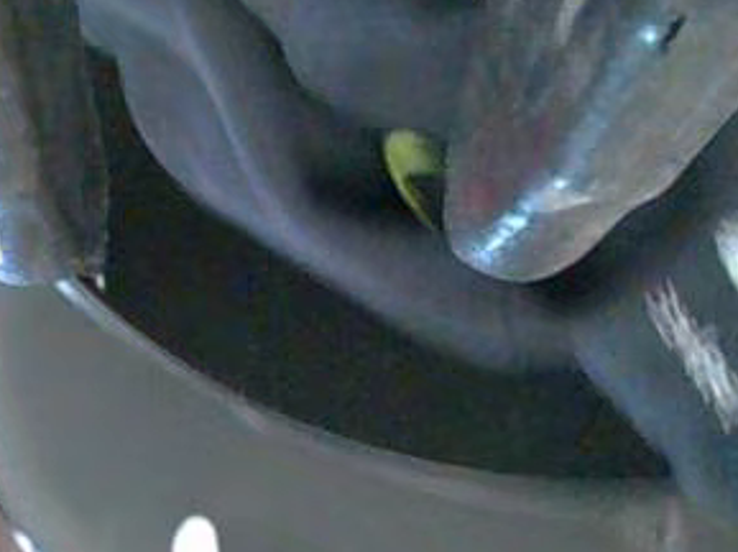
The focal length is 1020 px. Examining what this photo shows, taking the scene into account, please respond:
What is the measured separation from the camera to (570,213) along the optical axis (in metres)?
0.088

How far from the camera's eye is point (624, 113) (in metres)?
0.075

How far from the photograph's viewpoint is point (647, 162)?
7.9 cm

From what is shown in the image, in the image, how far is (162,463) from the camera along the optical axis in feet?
1.310

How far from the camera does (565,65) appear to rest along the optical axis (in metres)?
0.076

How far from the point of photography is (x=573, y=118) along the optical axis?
3.07 inches

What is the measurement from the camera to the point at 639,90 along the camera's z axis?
0.073 metres

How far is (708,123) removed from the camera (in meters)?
0.076
